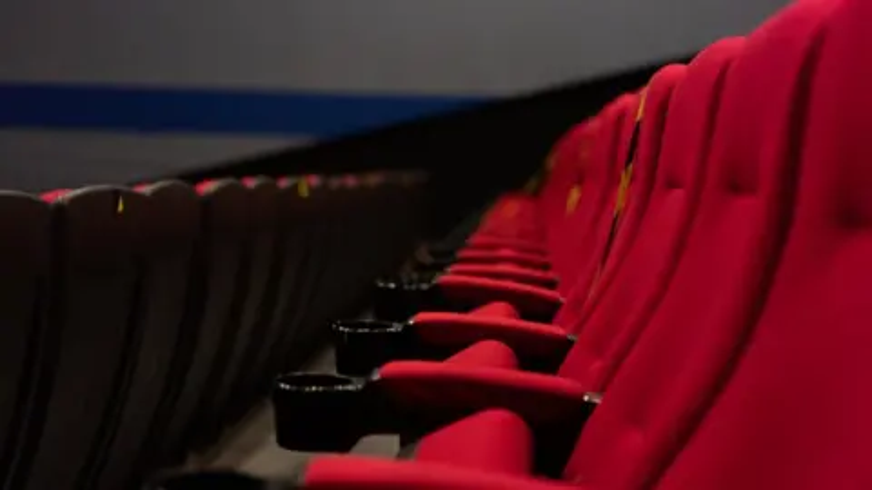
Checking: how far is the armrest cup holder seen at (320, 412) from my camera right now?
a: 2.12 metres b: 0.97 metres
Answer: a
I need to know which is nearer the camera, the seat cushion seen at (482, 443) or the red cinema seat seen at (638, 224).
a: the red cinema seat b: the seat cushion
Answer: b
Does the camera see the dark seat seen at (206, 311) at a greater distance than the spot at (745, 363)?
a: Yes b: No
Answer: a
Which of the spot at (426, 405) or the spot at (734, 158) is the shorter distance from the camera?
a: the spot at (734, 158) b: the spot at (426, 405)
Answer: a
